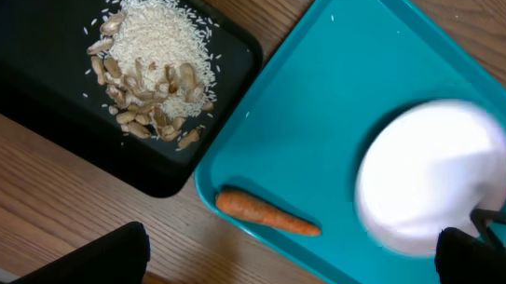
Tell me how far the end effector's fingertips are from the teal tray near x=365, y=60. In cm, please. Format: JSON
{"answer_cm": 26.6}
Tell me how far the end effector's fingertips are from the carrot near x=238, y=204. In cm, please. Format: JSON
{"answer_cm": 23.3}
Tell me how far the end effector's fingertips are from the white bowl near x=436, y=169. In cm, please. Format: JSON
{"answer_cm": 31.0}
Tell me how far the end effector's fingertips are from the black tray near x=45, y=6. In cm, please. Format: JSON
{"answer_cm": 33.5}
